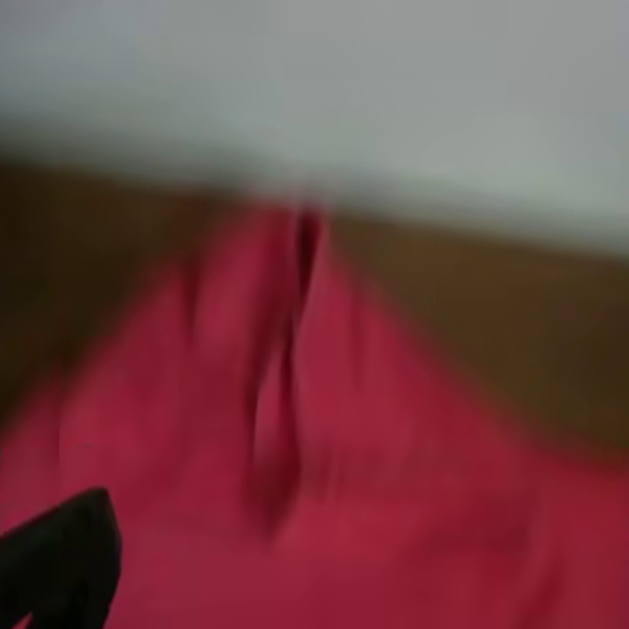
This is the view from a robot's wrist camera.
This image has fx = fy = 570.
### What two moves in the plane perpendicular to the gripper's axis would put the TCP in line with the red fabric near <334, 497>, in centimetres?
The gripper should go 2.2 centimetres left and 8.7 centimetres down.

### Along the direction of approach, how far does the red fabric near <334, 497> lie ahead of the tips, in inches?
3.7 inches in the pointing direction.

